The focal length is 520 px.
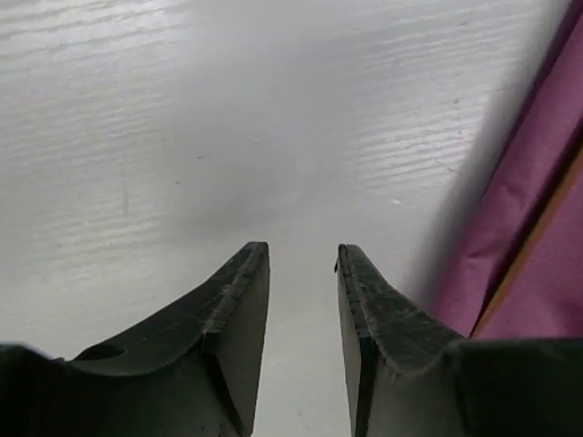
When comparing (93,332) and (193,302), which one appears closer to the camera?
(193,302)

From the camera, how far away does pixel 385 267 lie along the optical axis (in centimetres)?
20.0

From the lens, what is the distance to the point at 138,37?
0.518 feet

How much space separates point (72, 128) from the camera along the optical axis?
0.546 feet

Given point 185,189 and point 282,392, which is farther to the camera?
point 282,392

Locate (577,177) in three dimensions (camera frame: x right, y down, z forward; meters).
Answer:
(0.105, -0.015, 0.183)

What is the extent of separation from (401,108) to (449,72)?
0.020 meters

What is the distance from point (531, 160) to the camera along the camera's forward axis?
17.7 centimetres

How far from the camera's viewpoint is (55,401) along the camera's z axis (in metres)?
0.041

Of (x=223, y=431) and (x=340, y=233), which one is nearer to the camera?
(x=223, y=431)

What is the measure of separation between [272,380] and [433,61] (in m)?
0.138

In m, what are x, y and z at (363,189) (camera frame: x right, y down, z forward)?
(0.026, -0.011, 0.186)

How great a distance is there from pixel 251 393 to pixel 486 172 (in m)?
0.121

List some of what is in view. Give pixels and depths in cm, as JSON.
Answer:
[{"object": "gold-shafted utensil", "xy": [562, 189], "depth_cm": 18.3}]

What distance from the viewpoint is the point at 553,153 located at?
177 mm

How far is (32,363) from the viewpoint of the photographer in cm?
3.8

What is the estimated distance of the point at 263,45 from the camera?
16.2cm

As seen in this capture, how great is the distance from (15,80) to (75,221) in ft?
0.158
